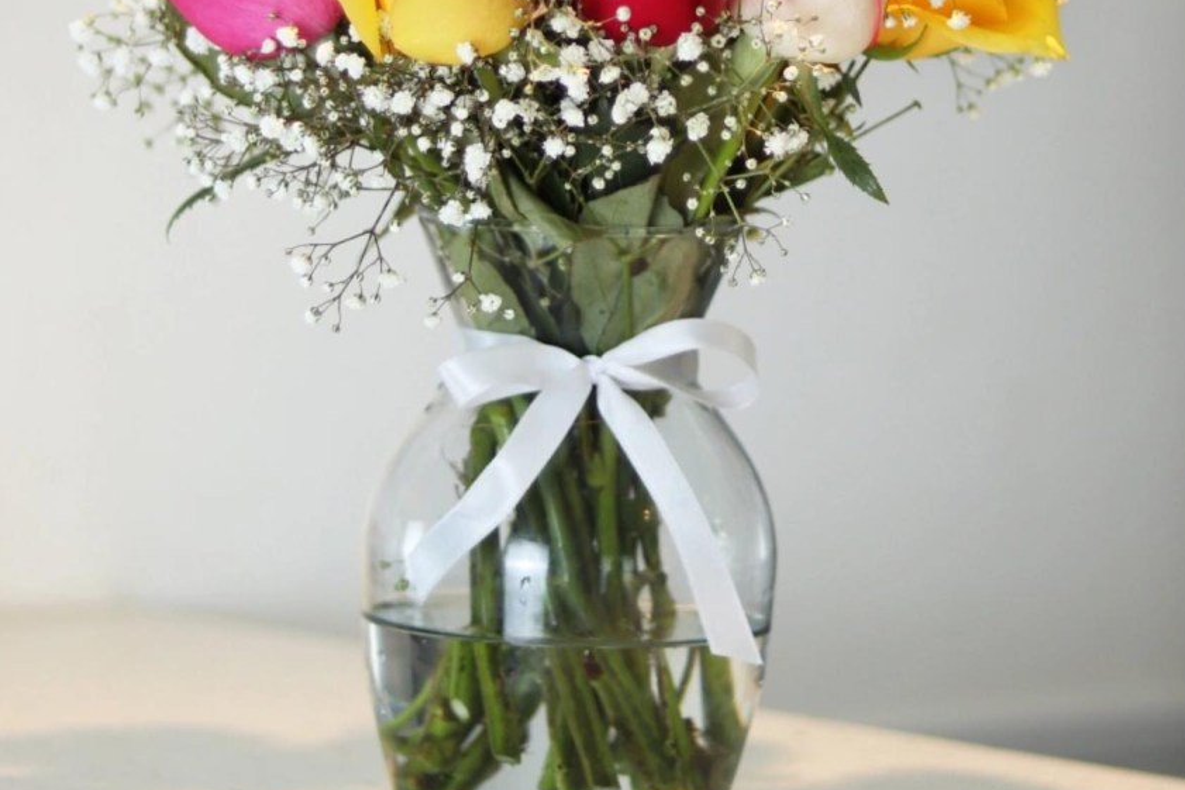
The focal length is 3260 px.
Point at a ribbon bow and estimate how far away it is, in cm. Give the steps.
Location: (627, 428)
Endpoints: (440, 378), (715, 533)
Span in pixels = √((715 - 440)² + (533 - 378)²) = 316 px
Real span ≈ 9.8 cm
Depth = focal length · real span / span in pixels = 3260 · 9.8 / 316 = 101.1 cm
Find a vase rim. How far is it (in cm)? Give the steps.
Location: (586, 230)
Endpoints: (414, 216), (740, 230)
Span in pixels = √((740 - 414)² + (230 - 216)²) = 326 px
Real span ≈ 10.2 cm
Depth = focal length · real span / span in pixels = 3260 · 10.2 / 326 = 102.0 cm
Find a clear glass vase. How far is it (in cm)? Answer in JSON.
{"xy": [567, 590], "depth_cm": 101.8}
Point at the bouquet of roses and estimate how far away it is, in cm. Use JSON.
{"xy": [565, 14], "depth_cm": 96.5}
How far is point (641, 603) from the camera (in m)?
1.025
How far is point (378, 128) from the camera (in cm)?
100.6
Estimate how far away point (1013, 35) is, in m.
0.997
